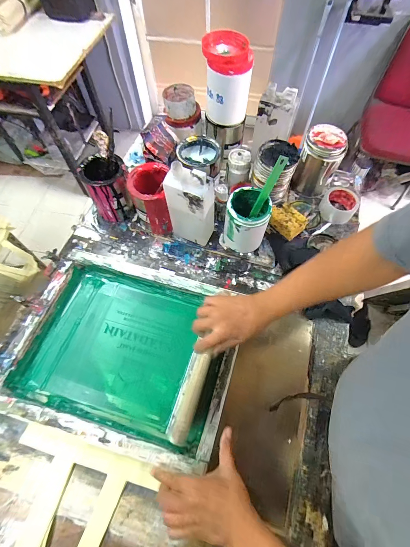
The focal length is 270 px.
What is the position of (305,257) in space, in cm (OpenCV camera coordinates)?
(25.7, -4.2, 66.8)

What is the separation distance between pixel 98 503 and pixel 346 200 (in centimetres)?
90.3

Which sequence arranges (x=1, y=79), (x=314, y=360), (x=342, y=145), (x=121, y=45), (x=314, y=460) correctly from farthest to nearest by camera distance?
1. (x=121, y=45)
2. (x=1, y=79)
3. (x=342, y=145)
4. (x=314, y=360)
5. (x=314, y=460)

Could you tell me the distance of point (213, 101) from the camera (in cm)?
63.4

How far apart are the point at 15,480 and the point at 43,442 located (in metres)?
0.076

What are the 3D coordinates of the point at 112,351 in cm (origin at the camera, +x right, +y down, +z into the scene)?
(-20.4, 17.2, 60.8)

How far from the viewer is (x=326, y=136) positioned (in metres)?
0.677

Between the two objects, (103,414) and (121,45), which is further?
(121,45)

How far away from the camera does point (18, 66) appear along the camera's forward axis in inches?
51.08

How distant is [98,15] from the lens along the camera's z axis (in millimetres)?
1419

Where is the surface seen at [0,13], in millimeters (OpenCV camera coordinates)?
(-1014, -1296, 1347)

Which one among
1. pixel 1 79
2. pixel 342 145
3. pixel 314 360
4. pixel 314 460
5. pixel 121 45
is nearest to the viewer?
pixel 314 460

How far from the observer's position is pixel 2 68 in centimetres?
127.4

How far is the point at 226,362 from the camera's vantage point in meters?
0.558

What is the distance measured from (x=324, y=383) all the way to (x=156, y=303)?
0.417 meters

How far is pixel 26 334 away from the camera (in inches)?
23.12

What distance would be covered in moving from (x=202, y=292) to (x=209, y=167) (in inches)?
12.30

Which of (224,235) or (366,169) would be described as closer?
(224,235)

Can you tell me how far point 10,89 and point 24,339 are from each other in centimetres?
128.1

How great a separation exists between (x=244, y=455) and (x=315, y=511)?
0.242 metres

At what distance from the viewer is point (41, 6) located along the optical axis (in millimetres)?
1379

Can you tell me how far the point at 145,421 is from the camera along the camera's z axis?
1.774 ft

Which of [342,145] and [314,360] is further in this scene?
[342,145]
